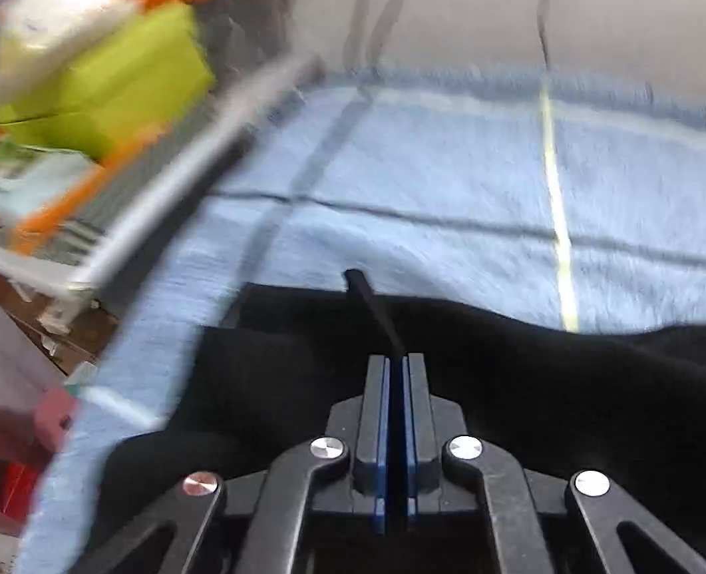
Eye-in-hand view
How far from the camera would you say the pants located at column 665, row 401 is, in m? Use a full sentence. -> The pants located at column 665, row 401 sits 0.107 metres from the camera.
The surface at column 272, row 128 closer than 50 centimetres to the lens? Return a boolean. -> true
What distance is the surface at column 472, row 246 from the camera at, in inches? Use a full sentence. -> The surface at column 472, row 246 is at a depth of 7.9 inches.
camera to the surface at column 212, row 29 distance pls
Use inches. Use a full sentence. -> Relative to the camera, the surface at column 212, row 29 sits at a depth of 15.5 inches.
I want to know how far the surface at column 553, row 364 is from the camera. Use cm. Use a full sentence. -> In this image, the depth of the surface at column 553, row 364 is roughly 12.1 centimetres.
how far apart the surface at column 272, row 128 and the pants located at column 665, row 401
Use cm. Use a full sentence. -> Measured in 3D, the distance from the surface at column 272, row 128 to the pants located at column 665, row 401 is 33.3 centimetres.
